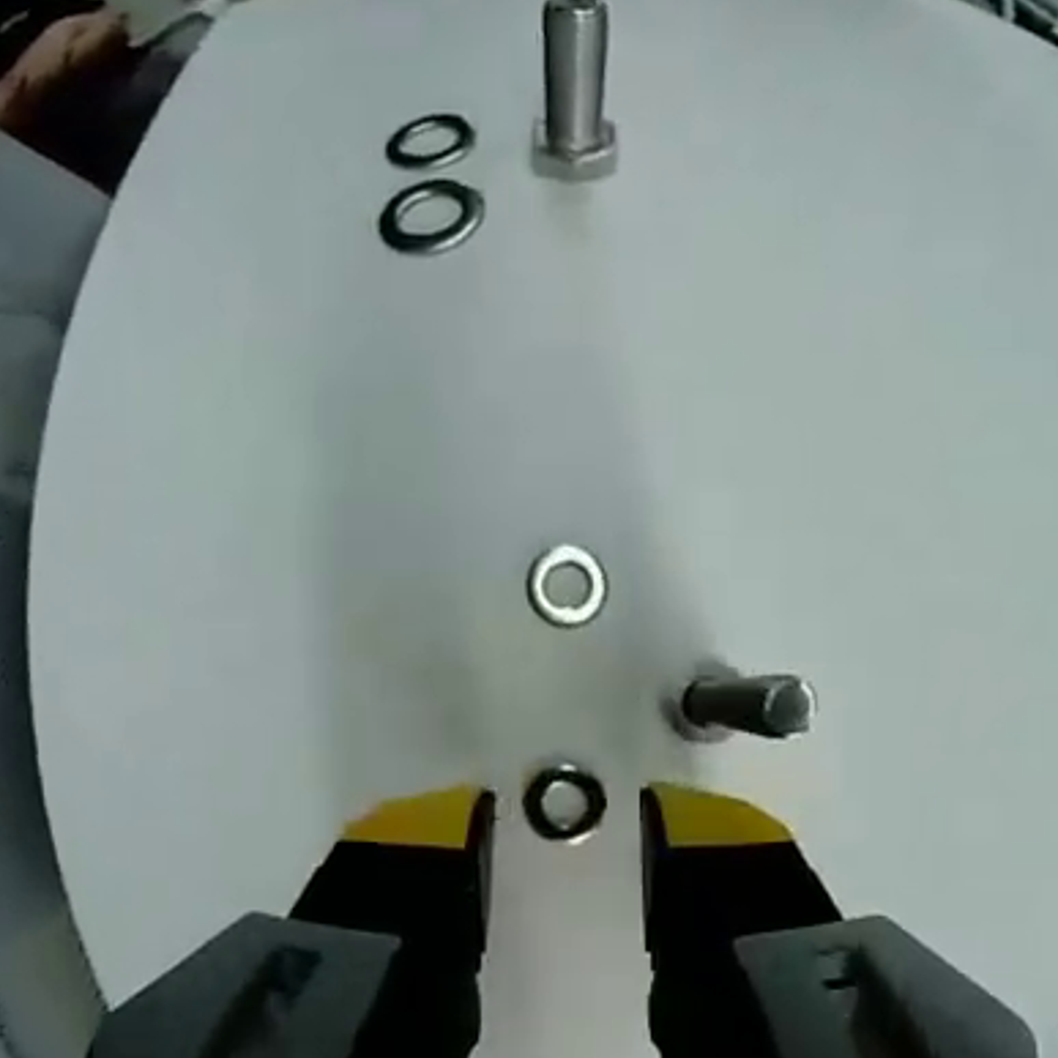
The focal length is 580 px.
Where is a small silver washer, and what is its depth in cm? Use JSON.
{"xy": [567, 556], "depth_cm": 14.1}
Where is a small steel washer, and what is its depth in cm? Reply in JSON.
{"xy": [408, 241], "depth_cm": 16.9}
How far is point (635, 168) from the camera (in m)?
0.177
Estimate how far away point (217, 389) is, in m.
0.159
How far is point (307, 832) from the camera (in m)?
0.125
